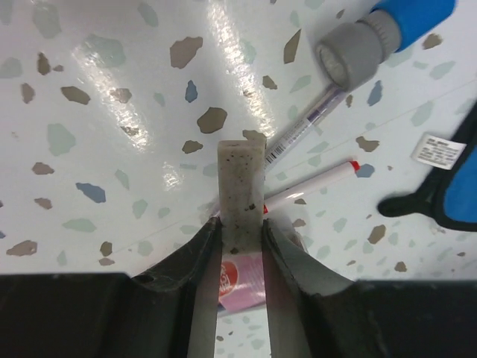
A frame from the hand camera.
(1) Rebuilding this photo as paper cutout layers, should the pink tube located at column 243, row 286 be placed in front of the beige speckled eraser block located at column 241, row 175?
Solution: no
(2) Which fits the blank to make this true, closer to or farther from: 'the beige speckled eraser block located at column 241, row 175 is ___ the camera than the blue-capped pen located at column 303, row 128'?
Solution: closer to
